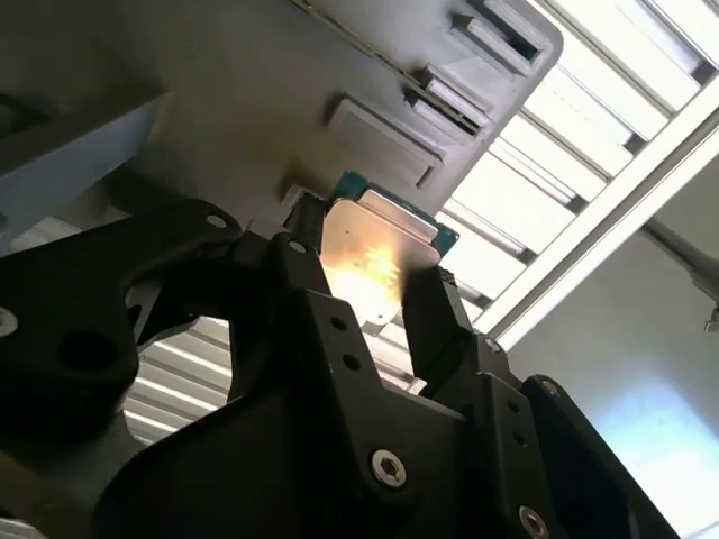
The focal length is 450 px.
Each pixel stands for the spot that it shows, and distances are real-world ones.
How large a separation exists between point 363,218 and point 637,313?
1.35 meters

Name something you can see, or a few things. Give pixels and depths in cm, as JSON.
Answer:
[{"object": "cpu", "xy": [376, 264], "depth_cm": 14.2}]

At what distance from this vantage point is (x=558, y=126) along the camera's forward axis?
0.22 meters

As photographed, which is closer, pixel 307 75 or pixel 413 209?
pixel 413 209

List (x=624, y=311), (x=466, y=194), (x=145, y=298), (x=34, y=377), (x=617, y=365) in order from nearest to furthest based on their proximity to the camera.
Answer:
(x=34, y=377), (x=145, y=298), (x=466, y=194), (x=624, y=311), (x=617, y=365)

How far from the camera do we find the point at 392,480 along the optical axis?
0.06 metres

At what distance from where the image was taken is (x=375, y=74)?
0.666ft

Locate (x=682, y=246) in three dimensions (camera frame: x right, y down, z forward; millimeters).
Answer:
(327, -22, 443)

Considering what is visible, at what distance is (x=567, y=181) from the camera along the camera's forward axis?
0.785ft

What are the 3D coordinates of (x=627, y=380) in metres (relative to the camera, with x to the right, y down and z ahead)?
(0.879, 0.366, 1.440)

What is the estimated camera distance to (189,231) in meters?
0.10

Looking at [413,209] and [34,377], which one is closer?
[34,377]

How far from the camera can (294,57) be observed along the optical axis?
19.9cm

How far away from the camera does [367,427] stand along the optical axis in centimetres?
6.6

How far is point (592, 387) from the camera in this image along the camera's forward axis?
146.2 cm

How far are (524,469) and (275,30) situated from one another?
19.2 cm

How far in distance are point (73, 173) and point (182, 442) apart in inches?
4.78

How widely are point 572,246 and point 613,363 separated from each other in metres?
1.35
